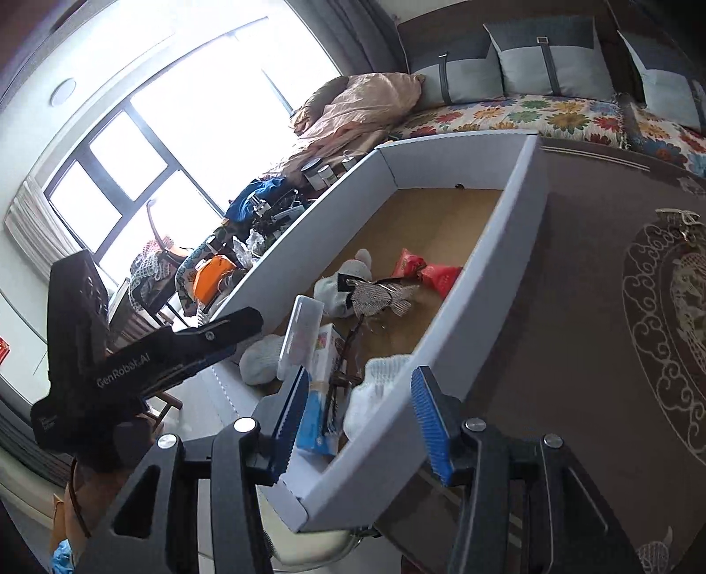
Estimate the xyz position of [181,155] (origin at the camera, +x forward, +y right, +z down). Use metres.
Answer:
(2.092, -1.855, -1.553)

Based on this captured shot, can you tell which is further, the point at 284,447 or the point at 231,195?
the point at 231,195

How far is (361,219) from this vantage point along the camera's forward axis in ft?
1.598

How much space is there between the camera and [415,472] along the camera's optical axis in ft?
0.666

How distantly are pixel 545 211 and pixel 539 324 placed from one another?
190 millimetres

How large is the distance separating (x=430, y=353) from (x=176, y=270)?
1737 mm

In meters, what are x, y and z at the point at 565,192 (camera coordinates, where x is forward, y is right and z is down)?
(0.299, 0.318, -0.170)

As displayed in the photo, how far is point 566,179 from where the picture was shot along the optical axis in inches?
12.32

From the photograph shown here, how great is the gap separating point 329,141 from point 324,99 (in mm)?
444

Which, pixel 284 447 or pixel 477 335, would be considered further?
pixel 477 335

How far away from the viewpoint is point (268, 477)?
63 mm

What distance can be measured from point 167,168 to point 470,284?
3110 mm

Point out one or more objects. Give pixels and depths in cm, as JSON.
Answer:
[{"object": "box wall", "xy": [485, 274], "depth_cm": 18.2}]

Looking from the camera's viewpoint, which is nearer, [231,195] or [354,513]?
[354,513]

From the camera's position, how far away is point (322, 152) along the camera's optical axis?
100.1 centimetres

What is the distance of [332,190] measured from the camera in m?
0.430

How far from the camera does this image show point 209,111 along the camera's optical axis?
2076 millimetres

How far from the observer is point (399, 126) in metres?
1.130
